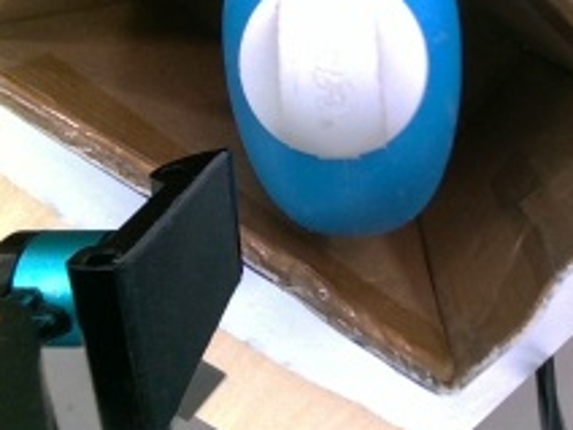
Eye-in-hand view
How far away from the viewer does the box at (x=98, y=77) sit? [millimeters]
169 millimeters
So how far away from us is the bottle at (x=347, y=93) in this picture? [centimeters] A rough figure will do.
9 centimeters
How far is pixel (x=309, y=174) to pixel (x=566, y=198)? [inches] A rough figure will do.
3 inches
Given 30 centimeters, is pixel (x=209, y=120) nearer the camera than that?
yes
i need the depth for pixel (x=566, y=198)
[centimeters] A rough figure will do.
16 centimeters
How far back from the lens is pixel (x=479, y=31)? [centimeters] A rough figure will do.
27 centimeters
